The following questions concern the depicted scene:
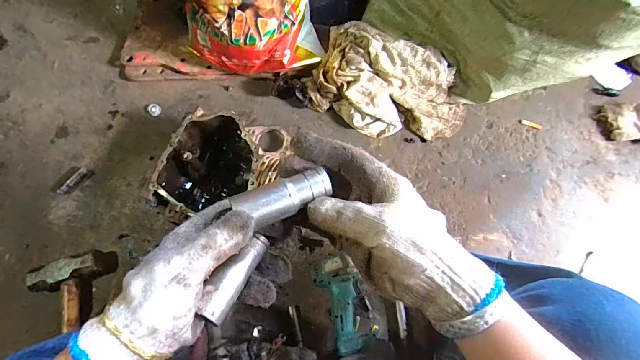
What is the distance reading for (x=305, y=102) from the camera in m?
0.829

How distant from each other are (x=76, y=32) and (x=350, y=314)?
1128 mm

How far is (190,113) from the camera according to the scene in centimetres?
72.7

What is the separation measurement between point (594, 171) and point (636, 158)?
0.316 feet

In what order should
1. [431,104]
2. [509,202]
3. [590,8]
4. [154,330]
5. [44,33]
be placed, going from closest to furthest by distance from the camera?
1. [154,330]
2. [590,8]
3. [509,202]
4. [431,104]
5. [44,33]

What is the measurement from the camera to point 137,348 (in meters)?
0.214

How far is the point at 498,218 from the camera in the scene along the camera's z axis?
717mm

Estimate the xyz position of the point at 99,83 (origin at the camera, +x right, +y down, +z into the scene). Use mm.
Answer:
(-623, -272, 929)

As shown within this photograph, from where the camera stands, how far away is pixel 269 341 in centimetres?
64.8

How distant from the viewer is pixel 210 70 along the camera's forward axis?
893 mm

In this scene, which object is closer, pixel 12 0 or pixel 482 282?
pixel 482 282

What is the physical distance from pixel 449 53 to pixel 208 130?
59.5 centimetres

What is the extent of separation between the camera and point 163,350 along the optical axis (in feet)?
0.753

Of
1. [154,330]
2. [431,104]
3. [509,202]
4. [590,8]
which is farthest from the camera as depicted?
[431,104]

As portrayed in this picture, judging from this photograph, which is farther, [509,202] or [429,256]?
[509,202]

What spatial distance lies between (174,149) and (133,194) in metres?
0.211

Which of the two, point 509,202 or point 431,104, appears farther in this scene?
point 431,104

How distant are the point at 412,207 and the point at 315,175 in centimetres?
7.9

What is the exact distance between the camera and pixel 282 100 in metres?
0.851

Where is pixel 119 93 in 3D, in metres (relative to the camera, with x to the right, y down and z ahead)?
(-0.557, -0.241, 0.915)

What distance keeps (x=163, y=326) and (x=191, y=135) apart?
582mm

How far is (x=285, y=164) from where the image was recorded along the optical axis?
0.280 metres

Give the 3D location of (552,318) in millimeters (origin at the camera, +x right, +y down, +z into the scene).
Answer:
(183, 109, 258)
